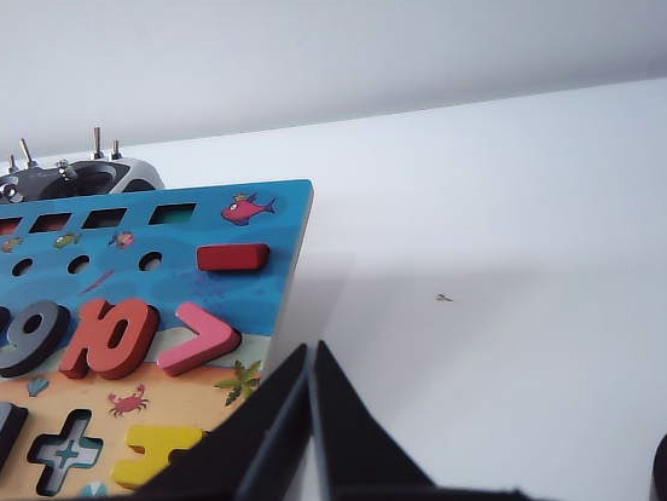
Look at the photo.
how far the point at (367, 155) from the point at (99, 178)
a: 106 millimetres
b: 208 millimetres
b
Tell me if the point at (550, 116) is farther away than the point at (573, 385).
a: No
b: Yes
b
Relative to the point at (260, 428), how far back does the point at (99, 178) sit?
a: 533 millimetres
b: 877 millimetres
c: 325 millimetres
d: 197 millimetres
c
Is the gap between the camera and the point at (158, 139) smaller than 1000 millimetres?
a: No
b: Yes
b
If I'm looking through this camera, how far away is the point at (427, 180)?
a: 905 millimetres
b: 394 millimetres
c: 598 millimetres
b
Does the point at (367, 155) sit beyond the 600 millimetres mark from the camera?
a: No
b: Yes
a
